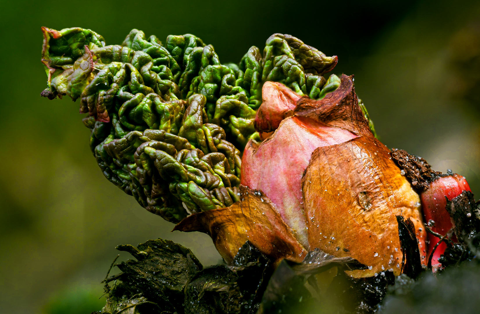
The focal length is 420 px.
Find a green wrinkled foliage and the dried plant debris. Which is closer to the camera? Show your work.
Green wrinkled foliage: at (174, 109), depth ≈ 12.4 cm
Dried plant debris: at (409, 247), depth ≈ 9.5 cm
Depths: 9.5 < 12.4
Closer: dried plant debris
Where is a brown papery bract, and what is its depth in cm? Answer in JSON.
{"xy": [359, 205], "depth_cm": 10.3}
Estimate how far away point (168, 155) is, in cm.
11.5
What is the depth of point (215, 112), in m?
0.13
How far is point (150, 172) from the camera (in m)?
0.12
